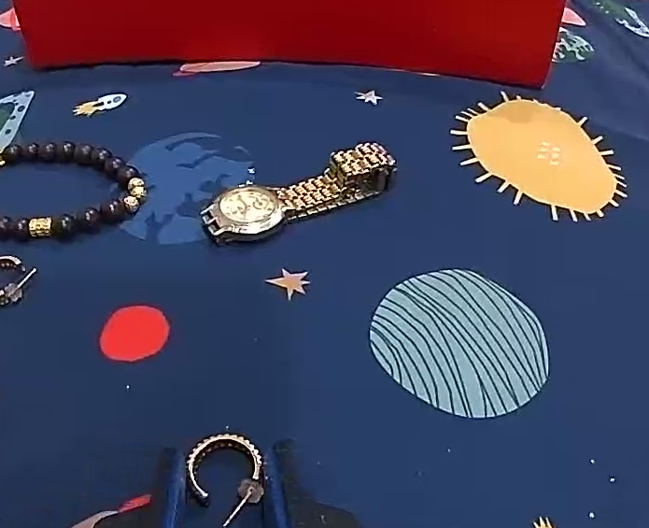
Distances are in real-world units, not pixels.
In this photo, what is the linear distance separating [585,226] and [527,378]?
6.9 centimetres

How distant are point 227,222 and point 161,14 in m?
0.117

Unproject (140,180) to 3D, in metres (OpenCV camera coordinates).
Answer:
(-0.060, -0.028, 0.184)

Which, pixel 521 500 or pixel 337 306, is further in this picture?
pixel 337 306

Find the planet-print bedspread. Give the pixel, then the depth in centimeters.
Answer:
(409, 146), 20.4 centimeters

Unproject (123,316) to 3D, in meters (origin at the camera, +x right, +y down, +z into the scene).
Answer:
(-0.055, 0.014, 0.151)

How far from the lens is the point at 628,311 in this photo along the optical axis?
0.160 m

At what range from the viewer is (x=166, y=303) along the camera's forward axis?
0.155 m

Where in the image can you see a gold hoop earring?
[217, 470]

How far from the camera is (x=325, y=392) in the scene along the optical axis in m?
0.138

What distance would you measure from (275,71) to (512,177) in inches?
4.07

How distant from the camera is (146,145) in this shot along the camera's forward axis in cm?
20.2

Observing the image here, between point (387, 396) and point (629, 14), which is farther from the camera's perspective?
point (629, 14)

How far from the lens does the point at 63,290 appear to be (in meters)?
0.156

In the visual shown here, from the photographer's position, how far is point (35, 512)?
11.1 centimetres

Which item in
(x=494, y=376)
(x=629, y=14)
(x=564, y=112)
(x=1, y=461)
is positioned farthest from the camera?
(x=629, y=14)

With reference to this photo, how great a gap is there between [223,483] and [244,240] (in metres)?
0.073

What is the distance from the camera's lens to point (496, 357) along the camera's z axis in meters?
0.147

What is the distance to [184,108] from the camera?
213mm
